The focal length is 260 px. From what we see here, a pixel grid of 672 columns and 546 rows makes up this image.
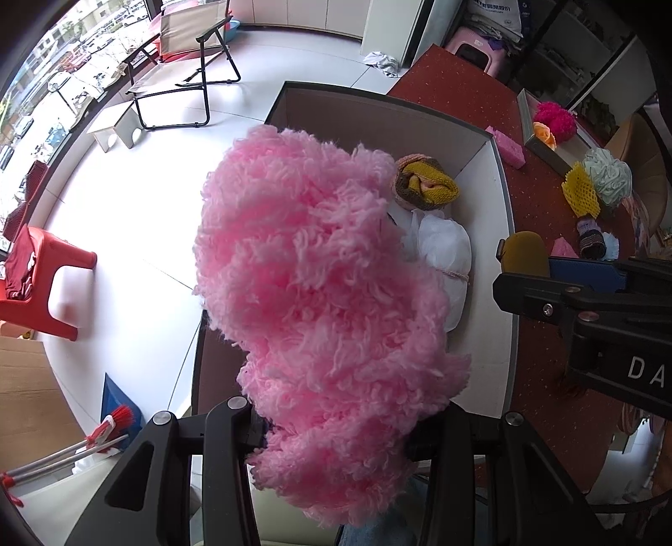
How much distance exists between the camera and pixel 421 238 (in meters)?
0.206

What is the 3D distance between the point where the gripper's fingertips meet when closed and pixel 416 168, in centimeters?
17.2

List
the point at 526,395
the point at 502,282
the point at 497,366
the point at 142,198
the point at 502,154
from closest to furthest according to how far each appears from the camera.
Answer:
the point at 502,282
the point at 497,366
the point at 526,395
the point at 502,154
the point at 142,198

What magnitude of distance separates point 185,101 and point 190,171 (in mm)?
548

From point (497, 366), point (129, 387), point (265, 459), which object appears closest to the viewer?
point (265, 459)

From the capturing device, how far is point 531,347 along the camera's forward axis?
250 mm

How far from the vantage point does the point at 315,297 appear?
0.197ft

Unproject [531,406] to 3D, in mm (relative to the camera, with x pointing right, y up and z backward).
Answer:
(244, -151, -234)

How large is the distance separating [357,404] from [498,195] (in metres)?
0.211

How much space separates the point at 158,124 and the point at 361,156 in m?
1.444

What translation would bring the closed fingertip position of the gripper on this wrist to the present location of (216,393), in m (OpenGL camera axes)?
(-0.073, -0.029, -0.003)

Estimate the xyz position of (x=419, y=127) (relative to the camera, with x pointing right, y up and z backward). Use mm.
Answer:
(76, 150, -203)

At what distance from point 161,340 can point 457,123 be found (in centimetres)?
93.3

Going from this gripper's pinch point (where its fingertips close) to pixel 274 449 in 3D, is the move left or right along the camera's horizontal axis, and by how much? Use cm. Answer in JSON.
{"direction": "left", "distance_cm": 1.8}

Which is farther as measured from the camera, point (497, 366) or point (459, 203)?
point (459, 203)

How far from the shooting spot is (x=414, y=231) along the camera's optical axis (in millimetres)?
214

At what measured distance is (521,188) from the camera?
0.298 m

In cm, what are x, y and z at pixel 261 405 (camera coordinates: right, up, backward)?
(-2.1, -3.3, -6.4)

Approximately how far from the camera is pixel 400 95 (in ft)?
1.011

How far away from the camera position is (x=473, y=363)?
0.190 meters

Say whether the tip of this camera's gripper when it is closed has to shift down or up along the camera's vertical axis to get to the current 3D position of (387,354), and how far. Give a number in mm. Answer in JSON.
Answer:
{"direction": "up", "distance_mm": 18}

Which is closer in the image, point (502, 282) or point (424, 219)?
point (502, 282)

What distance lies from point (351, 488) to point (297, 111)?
27.1 centimetres

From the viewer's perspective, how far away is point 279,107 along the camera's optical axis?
172 mm

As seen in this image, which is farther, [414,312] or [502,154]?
[502,154]

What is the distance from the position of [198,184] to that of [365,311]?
3.338 feet

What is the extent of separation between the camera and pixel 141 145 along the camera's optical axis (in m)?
0.848
